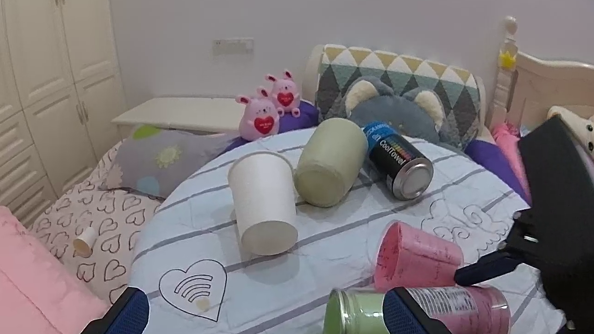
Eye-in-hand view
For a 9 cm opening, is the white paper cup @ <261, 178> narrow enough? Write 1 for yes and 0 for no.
1
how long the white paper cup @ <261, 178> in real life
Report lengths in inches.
4.1 in
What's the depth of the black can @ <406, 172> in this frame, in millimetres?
301 mm
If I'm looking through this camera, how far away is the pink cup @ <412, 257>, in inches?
7.2 in
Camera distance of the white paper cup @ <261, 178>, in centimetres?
26.9 cm
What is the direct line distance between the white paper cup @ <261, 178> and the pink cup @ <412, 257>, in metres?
0.153 m
